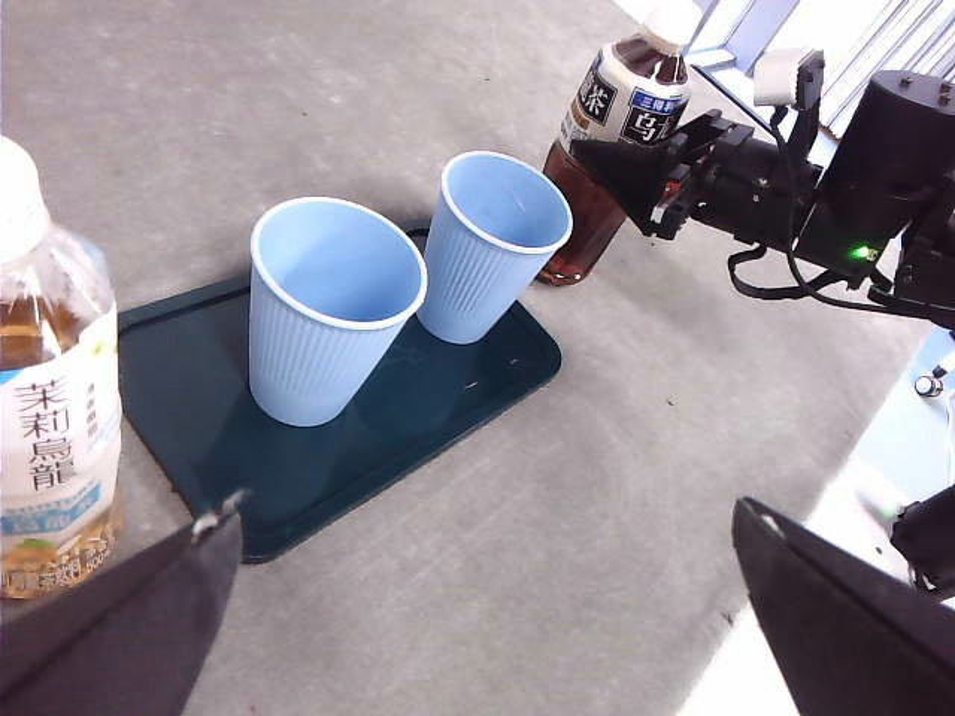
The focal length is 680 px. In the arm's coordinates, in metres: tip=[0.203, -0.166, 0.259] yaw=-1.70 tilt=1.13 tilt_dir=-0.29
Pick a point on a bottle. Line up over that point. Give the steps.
Bottle: pixel (603, 127)
Spot straight below the gripper: below the picture
Error right in the picture ≈ 0.104 m
Error up in the picture ≈ 0.346 m
Picture right, in the arm's axes = (cos(yaw), sin(yaw)) = (cos(-1.70), sin(-1.70)) = (-0.129, -0.992)
Picture up, in the arm's axes = (-sin(yaw), cos(yaw)) = (0.992, -0.129)
Move = error right × picture right + error up × picture up = 0.104 × (-0.129, -0.992) + 0.346 × (0.992, -0.129) = (0.330, -0.148) m
New position = tip + move = (0.203, -0.166) + (0.330, -0.148) = (0.533, -0.314) m
Distance to move = √(0.330² + (-0.148)²) = 0.362 m
Lined up before the move (within 0.02 m)? 0.362 ≥ 0.02, so no
